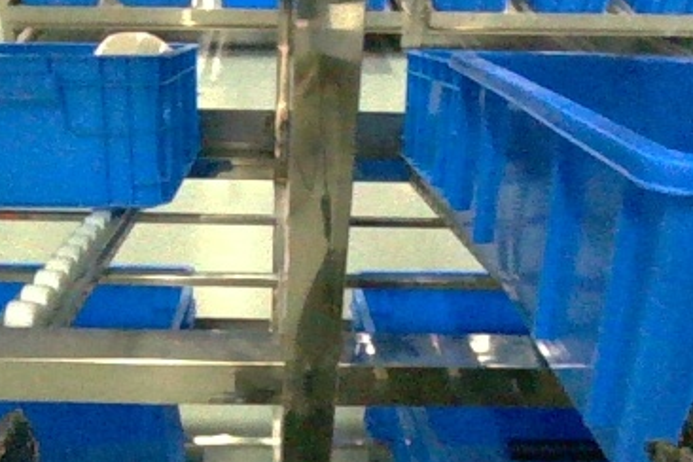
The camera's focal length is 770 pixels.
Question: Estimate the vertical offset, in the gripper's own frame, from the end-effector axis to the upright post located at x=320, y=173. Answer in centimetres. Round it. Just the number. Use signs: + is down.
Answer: 11

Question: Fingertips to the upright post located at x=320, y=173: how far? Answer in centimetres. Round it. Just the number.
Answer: 35

